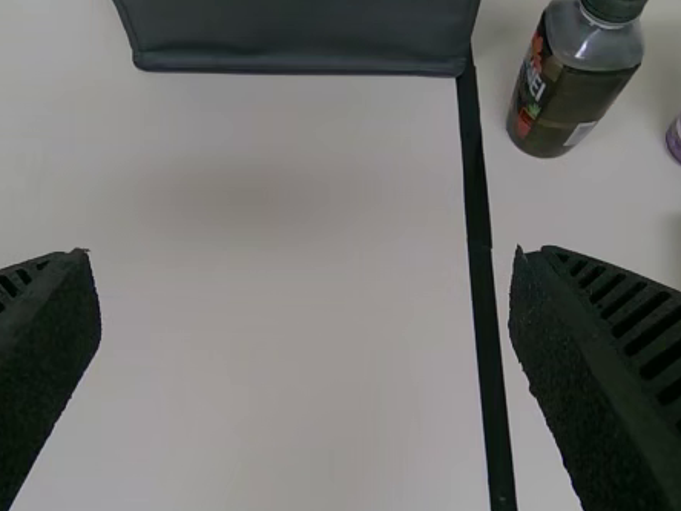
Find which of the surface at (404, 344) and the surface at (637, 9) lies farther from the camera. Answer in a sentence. My answer is the surface at (404, 344).
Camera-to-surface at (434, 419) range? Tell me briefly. Estimated at 42.6 cm.
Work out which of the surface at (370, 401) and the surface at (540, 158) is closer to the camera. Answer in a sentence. The surface at (370, 401) is nearer.
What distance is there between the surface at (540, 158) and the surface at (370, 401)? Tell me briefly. Estimated: 24.8 cm.
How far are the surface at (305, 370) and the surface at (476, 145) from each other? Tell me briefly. Estimated: 23.7 cm.
